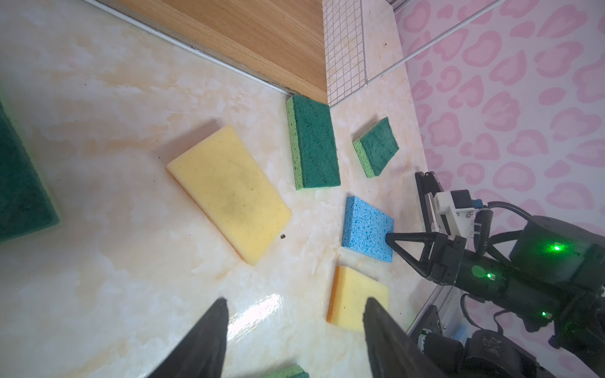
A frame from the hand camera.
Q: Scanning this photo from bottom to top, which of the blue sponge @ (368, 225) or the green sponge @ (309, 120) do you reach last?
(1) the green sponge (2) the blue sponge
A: (1)
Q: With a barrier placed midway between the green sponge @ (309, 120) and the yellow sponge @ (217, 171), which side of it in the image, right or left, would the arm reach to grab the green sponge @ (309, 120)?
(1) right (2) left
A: (1)
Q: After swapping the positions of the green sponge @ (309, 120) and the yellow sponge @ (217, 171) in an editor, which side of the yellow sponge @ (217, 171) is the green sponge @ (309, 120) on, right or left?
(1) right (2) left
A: (2)
